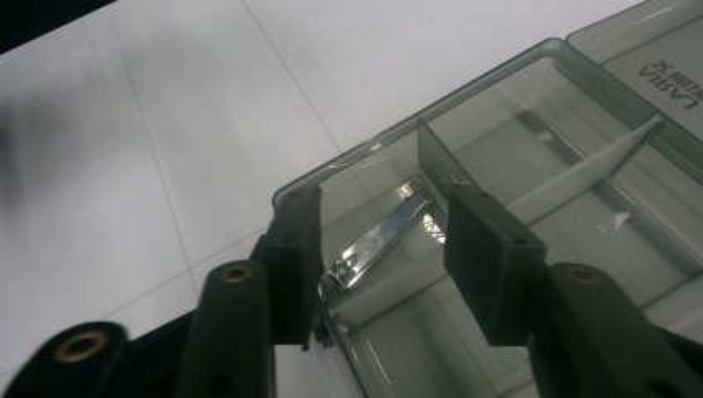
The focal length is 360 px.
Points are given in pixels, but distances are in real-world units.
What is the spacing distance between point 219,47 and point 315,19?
0.220 ft

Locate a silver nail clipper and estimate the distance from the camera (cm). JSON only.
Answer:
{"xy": [377, 241], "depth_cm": 16.0}

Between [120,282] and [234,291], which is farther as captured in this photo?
[120,282]

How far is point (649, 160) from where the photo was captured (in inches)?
6.05

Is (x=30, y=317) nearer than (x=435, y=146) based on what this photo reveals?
No

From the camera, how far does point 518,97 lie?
0.528 feet

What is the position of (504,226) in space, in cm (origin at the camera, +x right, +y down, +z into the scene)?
(3.2, 0.6, 7.5)

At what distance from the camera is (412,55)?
206 millimetres

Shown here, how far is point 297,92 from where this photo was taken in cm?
21.0

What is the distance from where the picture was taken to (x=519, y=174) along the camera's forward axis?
16.3cm

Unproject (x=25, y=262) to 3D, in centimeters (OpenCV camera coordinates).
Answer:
(-17.6, 3.5, 19.4)

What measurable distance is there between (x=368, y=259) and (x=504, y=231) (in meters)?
0.089

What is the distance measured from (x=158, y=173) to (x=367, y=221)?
0.125 meters

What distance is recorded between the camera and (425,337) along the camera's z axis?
0.464 feet

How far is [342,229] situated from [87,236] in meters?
0.142

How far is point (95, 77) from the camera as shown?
0.251 m

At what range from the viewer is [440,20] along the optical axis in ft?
0.699

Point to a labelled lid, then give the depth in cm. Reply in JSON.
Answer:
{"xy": [662, 75], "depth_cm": 15.3}
